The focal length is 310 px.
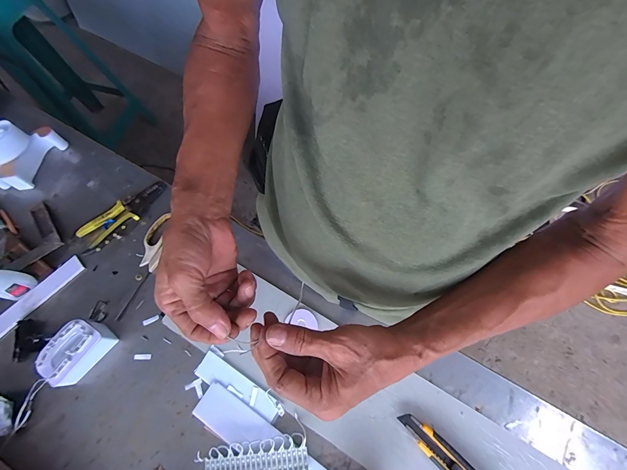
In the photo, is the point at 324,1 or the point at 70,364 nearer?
the point at 324,1

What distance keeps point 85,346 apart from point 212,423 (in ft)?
0.686

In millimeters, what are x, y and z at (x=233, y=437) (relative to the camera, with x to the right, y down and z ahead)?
(-108, 274, 415)

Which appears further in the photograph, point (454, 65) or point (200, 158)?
point (200, 158)

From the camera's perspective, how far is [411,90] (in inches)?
7.62

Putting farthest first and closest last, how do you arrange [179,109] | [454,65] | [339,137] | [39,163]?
[179,109], [39,163], [339,137], [454,65]

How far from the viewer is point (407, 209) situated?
0.265 meters

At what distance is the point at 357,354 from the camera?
0.250 meters

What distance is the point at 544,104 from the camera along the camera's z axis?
0.163 m

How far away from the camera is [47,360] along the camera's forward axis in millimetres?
425

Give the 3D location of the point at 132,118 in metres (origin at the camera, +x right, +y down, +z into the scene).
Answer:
(-0.936, -0.605, 1.590)

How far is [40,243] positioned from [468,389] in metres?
0.739

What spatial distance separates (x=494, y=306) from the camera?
28.1 centimetres

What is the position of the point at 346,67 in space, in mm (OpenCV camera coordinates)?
(22, -111, 204)

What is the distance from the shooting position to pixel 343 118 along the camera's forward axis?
0.770 feet

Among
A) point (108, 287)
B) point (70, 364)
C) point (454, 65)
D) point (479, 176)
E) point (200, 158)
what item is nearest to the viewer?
point (454, 65)

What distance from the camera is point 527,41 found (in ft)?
0.472

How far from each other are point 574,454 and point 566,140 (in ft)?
1.516

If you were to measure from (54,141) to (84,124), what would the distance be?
1054 millimetres

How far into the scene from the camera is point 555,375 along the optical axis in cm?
110.3

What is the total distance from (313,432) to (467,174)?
1.283 ft

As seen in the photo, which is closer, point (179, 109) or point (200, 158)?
point (200, 158)

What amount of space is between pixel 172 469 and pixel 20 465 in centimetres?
21.1
